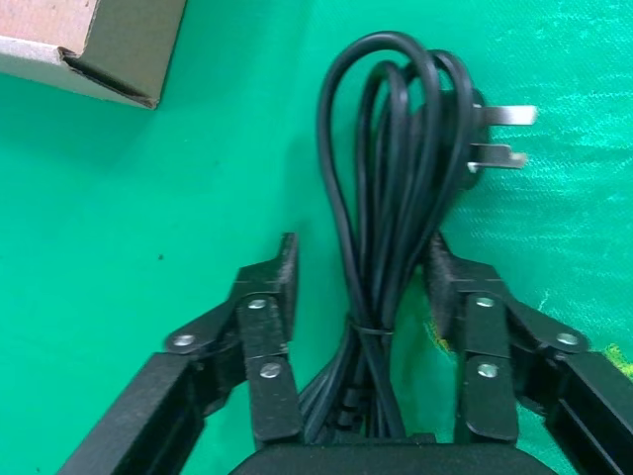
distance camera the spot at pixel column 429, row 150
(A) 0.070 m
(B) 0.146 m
(B)
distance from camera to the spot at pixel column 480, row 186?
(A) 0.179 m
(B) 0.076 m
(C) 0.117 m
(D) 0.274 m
(A)
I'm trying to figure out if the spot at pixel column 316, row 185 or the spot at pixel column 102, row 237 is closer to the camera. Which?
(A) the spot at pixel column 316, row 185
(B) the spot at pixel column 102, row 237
(A)
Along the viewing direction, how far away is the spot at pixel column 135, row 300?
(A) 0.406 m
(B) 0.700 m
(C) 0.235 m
(C)
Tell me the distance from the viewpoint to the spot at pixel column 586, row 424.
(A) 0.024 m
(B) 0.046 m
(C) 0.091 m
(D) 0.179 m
(C)
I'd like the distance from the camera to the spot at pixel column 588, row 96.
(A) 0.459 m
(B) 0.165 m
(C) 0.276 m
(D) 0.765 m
(B)
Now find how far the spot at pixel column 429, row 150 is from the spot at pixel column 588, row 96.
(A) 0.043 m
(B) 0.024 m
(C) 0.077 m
(C)
